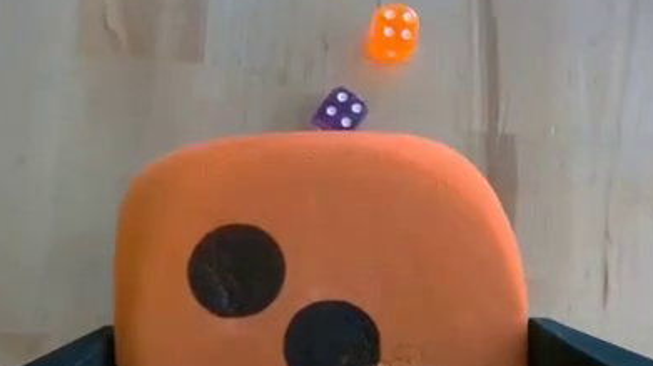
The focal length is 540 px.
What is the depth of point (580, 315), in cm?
18.7
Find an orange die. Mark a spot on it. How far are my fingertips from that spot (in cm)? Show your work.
Where the fingertips would meet: pixel (339, 352), depth ≈ 10.9 cm
Orange die: pixel (394, 24), depth ≈ 17.6 cm
Forward = object depth − fingertip depth = 17.6 − 10.9 = 6.7 cm
Right of the fingertips ≈ 2.5 cm
Down from the fingertips ≈ -9.5 cm
Straight-line distance = √(forward² + right² + down²) = √(6.7² + 2.5² + (-9.5)²) = 11.9 cm
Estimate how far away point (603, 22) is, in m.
0.198
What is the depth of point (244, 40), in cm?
18.5
